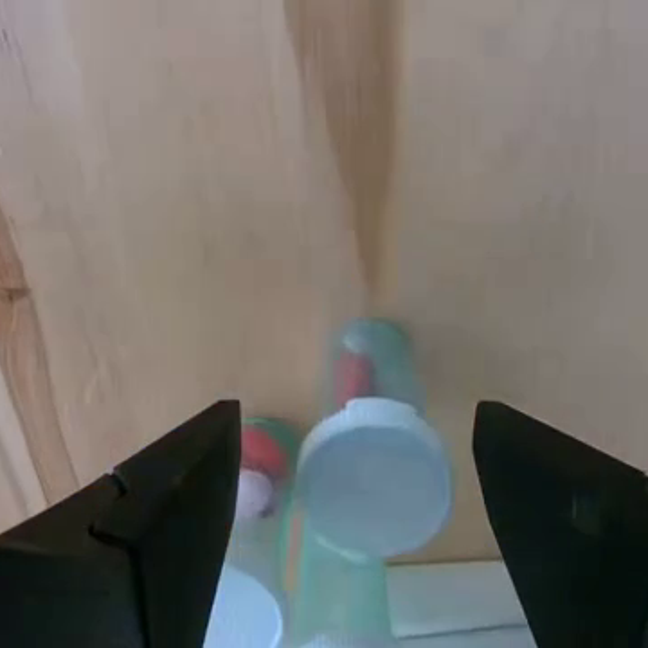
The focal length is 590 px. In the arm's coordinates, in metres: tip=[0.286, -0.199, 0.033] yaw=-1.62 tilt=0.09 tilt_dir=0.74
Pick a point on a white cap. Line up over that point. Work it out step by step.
White cap: at (373, 470)
Spot straight below the gripper: (369, 430)
Error right in the picture ≈ 0.001 m
Error up in the picture ≈ -0.004 m
Picture right, in the arm's axes = (cos(yaw), sin(yaw)) = (cos(-1.62), sin(-1.62)) = (-0.049, -0.999)
Picture up, in the arm's axes = (-sin(yaw), cos(yaw)) = (0.999, -0.049)
Move = error right × picture right + error up × picture up = 0.001 × (-0.049, -0.999) + (-0.004) × (0.999, -0.049) = (-0.004, -0.001) m
Target = tip + move = (0.286, -0.199) + (-0.004, -0.001) = (0.282, -0.200) m
Distance to move = √((-0.004)² + (-0.001)²) = 0.004 m
Lined up already (within 0.02 m)? 0.004 < 0.02, so yes
